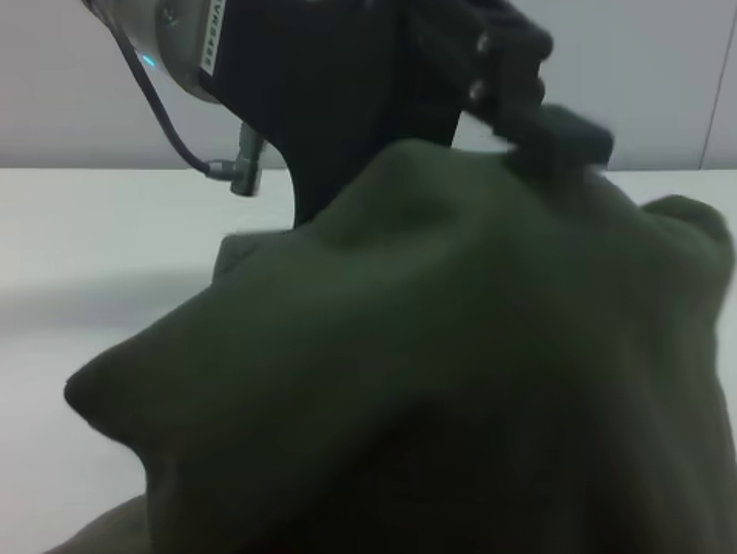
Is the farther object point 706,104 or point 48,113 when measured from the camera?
point 706,104

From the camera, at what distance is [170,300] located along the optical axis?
1.788 feet

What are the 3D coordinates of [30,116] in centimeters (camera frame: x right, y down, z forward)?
(-26.8, -12.8, 75.2)

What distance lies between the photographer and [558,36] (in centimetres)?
85.5

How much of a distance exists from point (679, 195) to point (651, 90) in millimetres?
121

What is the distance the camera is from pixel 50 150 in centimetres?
76.7

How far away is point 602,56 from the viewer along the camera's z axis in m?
0.878

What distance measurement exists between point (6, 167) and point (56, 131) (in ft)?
0.158

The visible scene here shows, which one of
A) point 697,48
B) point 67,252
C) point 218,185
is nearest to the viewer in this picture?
point 67,252

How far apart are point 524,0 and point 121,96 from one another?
1.184 feet

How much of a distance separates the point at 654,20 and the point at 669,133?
11.8 cm

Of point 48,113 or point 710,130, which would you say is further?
point 710,130

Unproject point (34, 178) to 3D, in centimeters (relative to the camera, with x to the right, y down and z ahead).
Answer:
(-25.6, -7.6, 72.8)

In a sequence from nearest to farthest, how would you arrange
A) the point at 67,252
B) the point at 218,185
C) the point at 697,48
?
the point at 67,252 < the point at 218,185 < the point at 697,48

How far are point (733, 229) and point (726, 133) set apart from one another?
0.731ft

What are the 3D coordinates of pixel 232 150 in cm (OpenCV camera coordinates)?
(-11.8, -11.0, 81.2)

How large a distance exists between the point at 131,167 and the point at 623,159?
0.477 meters

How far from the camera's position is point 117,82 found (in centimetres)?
76.2

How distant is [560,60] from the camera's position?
2.842 ft

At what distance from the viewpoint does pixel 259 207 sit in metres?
0.715

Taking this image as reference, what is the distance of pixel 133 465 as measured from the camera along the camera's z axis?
393 mm

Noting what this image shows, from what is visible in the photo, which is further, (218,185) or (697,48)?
(697,48)

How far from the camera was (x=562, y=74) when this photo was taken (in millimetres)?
873
